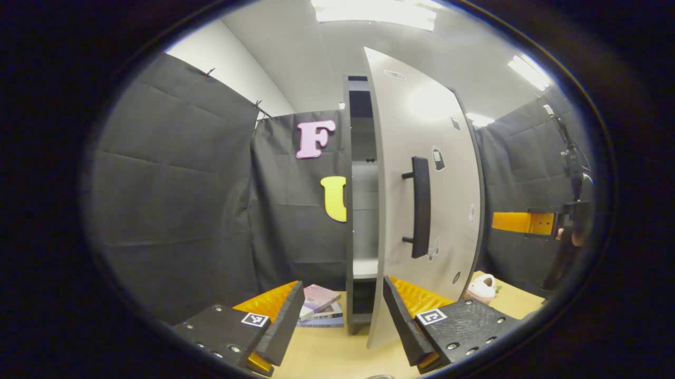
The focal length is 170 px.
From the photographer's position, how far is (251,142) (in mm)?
1081

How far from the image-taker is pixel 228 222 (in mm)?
812

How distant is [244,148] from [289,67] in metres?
1.809

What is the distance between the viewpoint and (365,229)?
2.173 ft

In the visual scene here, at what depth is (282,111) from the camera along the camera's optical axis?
2305mm

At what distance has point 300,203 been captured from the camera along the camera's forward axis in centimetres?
101.0

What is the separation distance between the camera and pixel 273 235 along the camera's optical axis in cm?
96.7

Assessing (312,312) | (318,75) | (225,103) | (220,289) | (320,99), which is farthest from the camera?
(320,99)

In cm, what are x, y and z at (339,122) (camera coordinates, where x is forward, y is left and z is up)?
(114.4, -2.7, 57.7)

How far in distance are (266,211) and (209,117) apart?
0.769m

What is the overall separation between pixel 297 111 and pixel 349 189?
328.9 cm

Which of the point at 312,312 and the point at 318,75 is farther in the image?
the point at 318,75

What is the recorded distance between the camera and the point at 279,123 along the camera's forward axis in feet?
3.835

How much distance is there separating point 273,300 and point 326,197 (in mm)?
927

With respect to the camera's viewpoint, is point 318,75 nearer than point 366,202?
No

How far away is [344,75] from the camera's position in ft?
1.391

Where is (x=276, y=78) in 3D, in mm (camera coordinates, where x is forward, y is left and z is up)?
(1931, 934, 2003)

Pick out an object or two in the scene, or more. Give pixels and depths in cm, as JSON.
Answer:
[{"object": "bare shelf", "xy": [365, 268], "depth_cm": 42.3}, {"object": "tall grey cabinet", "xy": [356, 158], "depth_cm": 68.8}]
